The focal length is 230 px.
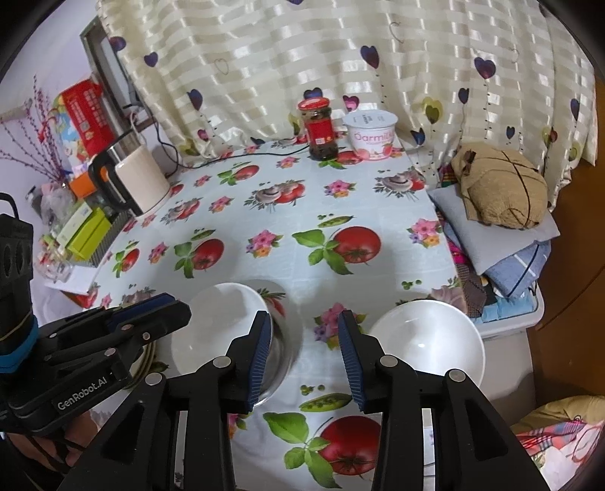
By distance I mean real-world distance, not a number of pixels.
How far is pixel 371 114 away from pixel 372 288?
38.3cm

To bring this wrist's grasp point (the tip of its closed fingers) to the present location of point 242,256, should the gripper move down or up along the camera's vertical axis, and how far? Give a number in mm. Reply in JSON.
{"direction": "up", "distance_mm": 38}

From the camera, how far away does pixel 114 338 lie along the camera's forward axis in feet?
0.29

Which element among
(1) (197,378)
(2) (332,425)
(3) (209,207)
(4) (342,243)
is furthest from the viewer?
(3) (209,207)

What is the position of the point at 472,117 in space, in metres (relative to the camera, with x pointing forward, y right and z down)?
(0.426, 0.472, -0.388)

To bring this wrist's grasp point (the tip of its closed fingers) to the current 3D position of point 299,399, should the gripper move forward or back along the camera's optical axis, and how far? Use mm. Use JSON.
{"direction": "forward", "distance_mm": 80}

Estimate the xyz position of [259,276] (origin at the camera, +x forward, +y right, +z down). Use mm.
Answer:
(321, -59, 27)

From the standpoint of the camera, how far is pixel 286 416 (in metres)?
0.20

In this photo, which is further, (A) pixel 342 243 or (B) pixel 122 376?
(A) pixel 342 243

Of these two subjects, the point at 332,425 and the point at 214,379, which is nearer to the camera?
the point at 214,379

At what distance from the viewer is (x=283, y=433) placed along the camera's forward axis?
0.19 m

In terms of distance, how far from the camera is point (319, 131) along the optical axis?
42.3 centimetres

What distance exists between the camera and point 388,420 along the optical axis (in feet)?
0.16

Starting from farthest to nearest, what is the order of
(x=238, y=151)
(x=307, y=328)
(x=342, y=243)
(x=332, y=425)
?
(x=238, y=151) > (x=342, y=243) > (x=307, y=328) > (x=332, y=425)

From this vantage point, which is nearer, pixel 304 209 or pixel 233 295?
pixel 233 295

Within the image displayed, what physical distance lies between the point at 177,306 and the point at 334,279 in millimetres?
198

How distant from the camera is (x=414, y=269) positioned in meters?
0.27

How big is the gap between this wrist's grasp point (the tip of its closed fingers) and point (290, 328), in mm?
143

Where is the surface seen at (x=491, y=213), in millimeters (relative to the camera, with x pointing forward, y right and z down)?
(379, 418, -96)

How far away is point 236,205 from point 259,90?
1.048ft

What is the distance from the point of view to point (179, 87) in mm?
439

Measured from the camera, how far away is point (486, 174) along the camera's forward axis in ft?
1.27

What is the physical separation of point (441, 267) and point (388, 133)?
0.29 meters

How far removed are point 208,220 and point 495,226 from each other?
66.3 centimetres

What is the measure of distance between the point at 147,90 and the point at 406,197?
0.67 meters

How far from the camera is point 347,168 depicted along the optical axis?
442 mm

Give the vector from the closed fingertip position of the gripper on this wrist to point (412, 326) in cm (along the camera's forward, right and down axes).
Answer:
(6.0, 10.0, 2.7)
